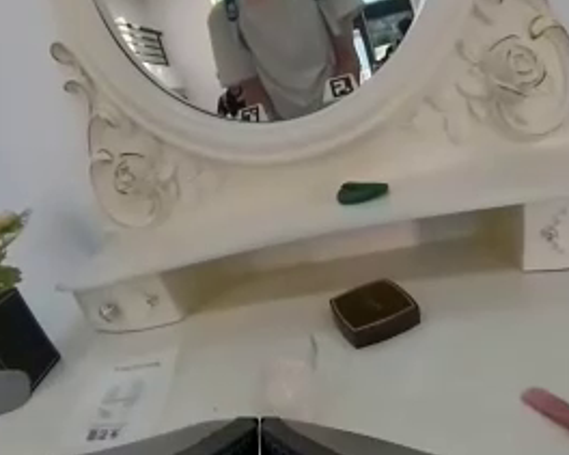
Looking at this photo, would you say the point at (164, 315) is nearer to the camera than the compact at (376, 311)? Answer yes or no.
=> No
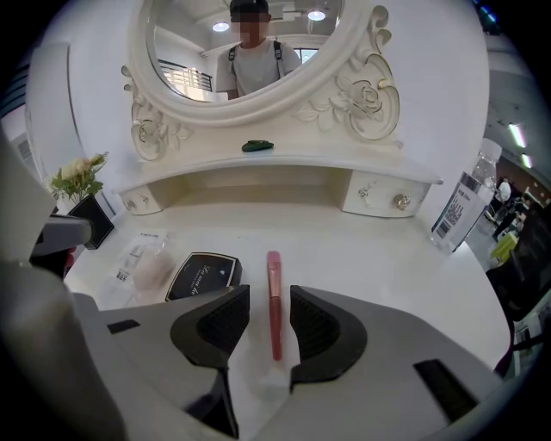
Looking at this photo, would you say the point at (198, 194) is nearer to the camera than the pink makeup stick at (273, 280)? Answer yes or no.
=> No
